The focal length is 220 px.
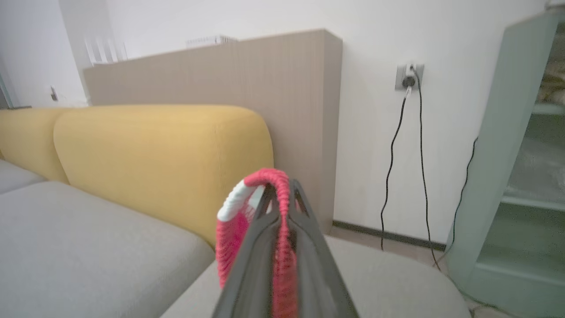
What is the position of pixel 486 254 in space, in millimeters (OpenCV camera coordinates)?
(759, 320, 771)

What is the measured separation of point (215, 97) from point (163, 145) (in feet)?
1.093

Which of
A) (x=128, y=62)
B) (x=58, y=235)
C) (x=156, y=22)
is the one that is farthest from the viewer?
(x=156, y=22)

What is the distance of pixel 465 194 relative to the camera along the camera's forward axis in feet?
2.700

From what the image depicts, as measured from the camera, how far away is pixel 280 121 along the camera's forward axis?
790mm

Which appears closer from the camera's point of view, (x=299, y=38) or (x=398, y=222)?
(x=299, y=38)

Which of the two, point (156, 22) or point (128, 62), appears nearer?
point (128, 62)

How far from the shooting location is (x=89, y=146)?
0.867 meters

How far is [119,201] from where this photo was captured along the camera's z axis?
879 millimetres

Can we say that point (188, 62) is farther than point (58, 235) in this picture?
Yes

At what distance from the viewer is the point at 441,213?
91.0 cm

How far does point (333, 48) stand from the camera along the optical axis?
0.731m

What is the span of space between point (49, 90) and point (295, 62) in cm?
196.3

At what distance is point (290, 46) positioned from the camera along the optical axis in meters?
0.686

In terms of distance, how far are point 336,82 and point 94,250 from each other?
93.1 centimetres

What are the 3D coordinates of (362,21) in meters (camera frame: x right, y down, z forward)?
(0.298, -0.551, 0.791)

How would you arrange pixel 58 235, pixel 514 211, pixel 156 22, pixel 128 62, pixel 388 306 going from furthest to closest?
pixel 156 22 > pixel 128 62 > pixel 514 211 > pixel 58 235 > pixel 388 306

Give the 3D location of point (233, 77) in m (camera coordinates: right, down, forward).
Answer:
(-0.186, -0.345, 0.813)

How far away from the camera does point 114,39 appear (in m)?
1.377

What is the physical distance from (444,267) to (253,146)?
3.163 feet

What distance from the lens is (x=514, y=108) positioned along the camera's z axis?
1.865ft

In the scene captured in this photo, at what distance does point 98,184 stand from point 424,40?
142.7cm

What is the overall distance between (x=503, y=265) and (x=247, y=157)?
37.81 inches
